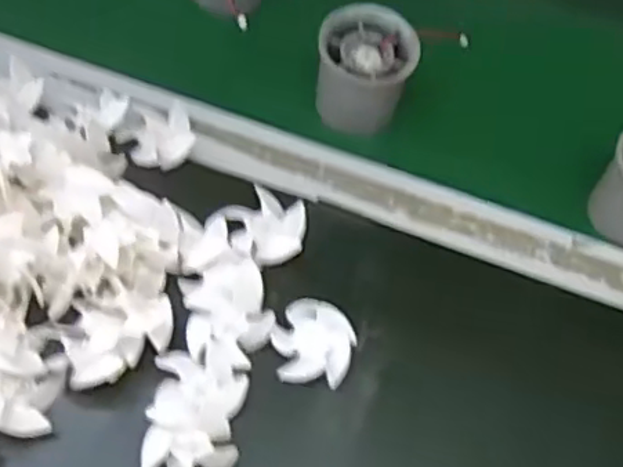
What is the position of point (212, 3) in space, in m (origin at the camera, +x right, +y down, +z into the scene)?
(-0.062, -0.144, 0.499)

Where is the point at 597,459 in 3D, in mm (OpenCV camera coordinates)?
(151, 119, 424)

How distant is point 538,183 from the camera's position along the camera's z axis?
768mm

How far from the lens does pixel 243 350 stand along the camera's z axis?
394mm

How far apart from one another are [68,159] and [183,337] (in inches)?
4.31

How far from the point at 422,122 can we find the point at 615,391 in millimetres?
400

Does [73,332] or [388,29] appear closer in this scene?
[73,332]

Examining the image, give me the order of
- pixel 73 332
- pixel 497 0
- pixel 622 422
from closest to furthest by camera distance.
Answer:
1. pixel 73 332
2. pixel 622 422
3. pixel 497 0

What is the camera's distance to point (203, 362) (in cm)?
38.7

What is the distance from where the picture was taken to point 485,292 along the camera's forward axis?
0.44m

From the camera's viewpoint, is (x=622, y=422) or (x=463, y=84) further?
(x=463, y=84)

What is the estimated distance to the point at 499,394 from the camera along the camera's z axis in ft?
1.44

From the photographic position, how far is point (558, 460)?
0.43 m

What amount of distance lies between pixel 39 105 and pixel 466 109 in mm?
446

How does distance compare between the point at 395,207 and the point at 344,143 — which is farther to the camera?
the point at 344,143

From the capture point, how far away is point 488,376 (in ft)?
1.44

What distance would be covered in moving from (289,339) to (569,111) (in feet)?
1.54

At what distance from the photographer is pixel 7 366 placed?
0.36m

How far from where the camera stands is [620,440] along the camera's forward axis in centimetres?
42.3

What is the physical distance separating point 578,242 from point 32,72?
0.33 m

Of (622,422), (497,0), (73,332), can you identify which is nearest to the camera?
(73,332)

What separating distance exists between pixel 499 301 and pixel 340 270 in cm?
9.1

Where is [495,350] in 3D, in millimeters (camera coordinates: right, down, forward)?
(101, 64, 441)
